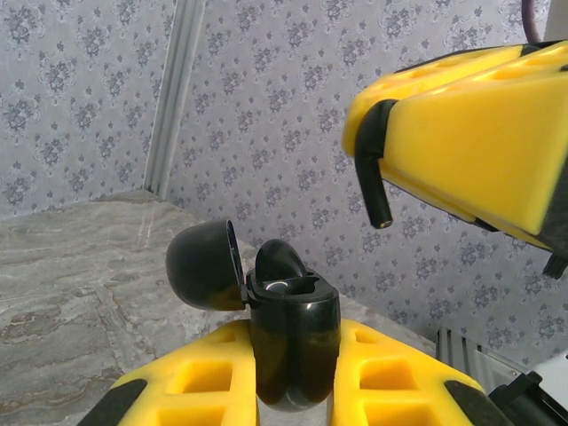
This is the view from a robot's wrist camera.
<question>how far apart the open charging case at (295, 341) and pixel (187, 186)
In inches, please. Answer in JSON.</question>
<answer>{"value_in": 32.6}</answer>
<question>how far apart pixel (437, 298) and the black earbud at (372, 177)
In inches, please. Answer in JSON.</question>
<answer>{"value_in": 26.7}</answer>
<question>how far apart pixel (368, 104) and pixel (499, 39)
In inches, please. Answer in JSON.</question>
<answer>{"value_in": 24.4}</answer>
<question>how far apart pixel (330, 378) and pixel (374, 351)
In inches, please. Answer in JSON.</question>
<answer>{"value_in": 0.5}</answer>
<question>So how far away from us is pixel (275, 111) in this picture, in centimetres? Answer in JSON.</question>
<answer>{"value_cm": 72.4}</answer>
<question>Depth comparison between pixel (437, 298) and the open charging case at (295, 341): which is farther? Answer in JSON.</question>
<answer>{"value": "pixel (437, 298)"}</answer>
